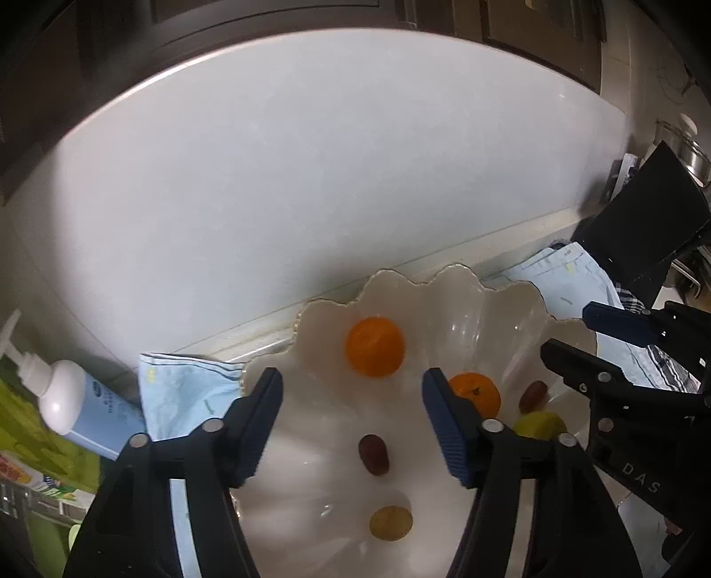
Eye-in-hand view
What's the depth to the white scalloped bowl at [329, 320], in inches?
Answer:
8.0
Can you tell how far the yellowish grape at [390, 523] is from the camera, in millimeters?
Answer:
128
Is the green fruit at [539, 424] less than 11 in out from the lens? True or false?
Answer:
true
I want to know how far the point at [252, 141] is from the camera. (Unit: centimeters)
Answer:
12.0
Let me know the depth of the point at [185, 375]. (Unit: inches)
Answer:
7.3
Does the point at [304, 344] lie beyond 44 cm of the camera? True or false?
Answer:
false
